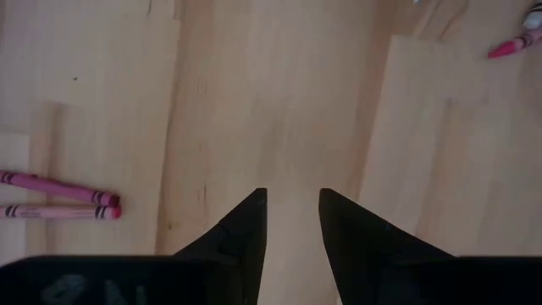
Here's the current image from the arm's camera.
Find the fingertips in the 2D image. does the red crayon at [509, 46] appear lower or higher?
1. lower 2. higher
2. higher
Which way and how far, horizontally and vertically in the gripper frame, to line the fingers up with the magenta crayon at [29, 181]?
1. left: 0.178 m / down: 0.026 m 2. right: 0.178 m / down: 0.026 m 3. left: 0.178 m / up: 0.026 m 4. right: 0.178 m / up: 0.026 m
1. left: 0.178 m / down: 0.026 m
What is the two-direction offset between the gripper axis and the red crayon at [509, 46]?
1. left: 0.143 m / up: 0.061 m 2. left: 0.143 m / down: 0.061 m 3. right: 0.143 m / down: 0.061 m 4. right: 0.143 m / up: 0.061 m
4. right: 0.143 m / up: 0.061 m
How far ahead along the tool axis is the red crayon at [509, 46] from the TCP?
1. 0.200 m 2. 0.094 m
2. 0.094 m
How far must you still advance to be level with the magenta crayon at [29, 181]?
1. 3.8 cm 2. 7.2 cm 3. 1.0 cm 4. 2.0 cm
2. 7.2 cm
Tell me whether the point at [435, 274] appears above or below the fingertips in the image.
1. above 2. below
2. below
